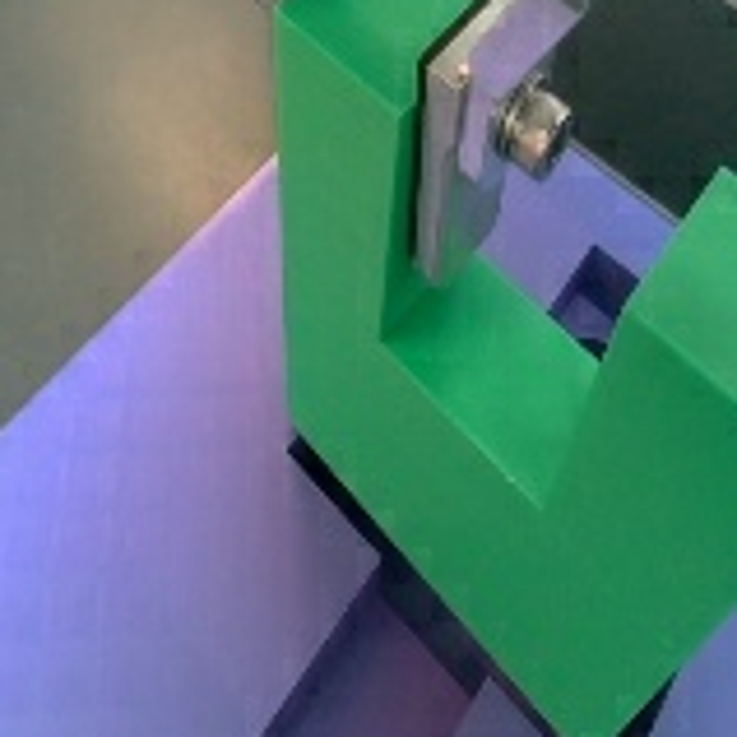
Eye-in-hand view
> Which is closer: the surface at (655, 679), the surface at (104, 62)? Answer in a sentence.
The surface at (655, 679) is in front.
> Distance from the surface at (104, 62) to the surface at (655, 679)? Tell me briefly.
Looks like 31.2 centimeters.
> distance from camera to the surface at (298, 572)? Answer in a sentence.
The depth is 18.8 centimeters.
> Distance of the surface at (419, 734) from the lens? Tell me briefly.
About 19.3 centimeters from the camera.
